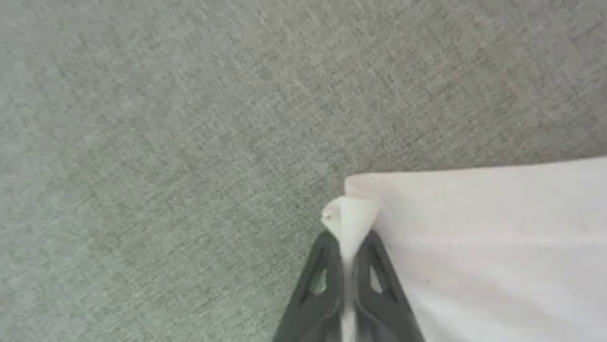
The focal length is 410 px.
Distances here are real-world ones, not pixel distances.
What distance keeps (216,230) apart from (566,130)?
10.0cm

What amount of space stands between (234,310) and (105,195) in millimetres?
52

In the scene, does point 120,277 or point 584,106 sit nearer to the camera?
point 584,106

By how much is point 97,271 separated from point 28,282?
0.026m

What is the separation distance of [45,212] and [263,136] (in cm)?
7.4

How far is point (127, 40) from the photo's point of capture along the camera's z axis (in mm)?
124

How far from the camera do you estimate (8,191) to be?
13.8 centimetres

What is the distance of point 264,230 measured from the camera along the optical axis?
0.386 ft

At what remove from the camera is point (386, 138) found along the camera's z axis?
107mm

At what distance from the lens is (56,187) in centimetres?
13.4

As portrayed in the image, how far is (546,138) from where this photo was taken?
97 millimetres

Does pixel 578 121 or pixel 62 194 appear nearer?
pixel 578 121

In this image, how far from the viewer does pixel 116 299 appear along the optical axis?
5.18 inches

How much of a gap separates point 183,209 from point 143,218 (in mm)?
13

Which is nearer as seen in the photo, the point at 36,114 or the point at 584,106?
the point at 584,106

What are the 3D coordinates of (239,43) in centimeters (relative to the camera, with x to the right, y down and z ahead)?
(-1.8, -3.5, 11.6)

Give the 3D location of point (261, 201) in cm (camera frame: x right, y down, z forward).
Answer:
(-1.2, 0.9, 11.8)

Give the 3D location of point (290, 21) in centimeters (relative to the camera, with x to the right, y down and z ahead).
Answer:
(-0.3, -4.1, 11.3)

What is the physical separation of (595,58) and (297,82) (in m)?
0.078

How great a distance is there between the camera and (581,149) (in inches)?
3.72

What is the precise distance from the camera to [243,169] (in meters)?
0.118
